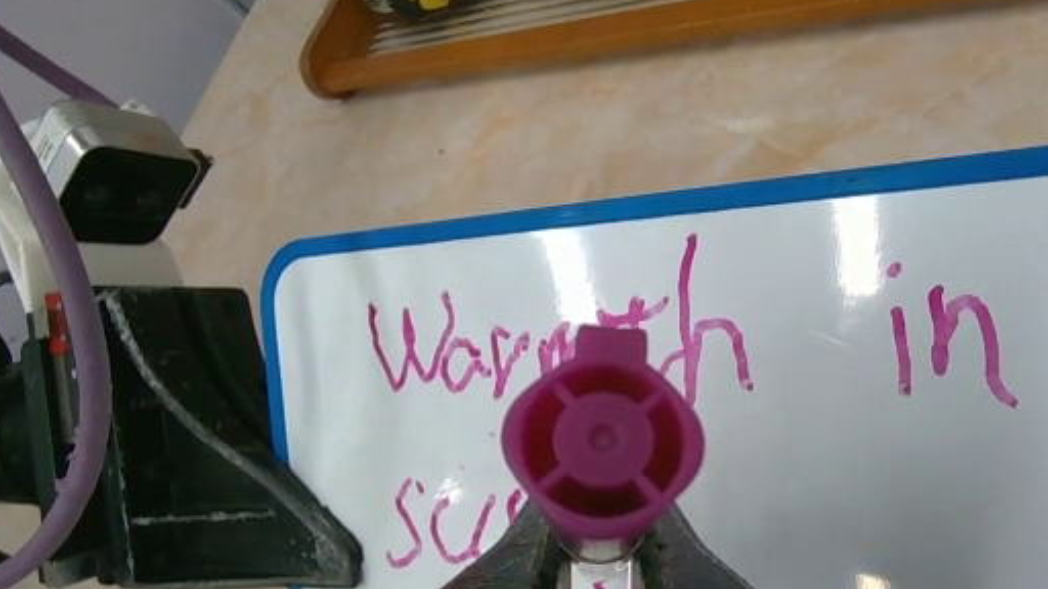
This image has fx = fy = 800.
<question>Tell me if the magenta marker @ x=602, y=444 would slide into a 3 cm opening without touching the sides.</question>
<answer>yes</answer>
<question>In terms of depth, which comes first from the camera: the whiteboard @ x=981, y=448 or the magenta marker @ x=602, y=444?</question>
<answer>the magenta marker</answer>
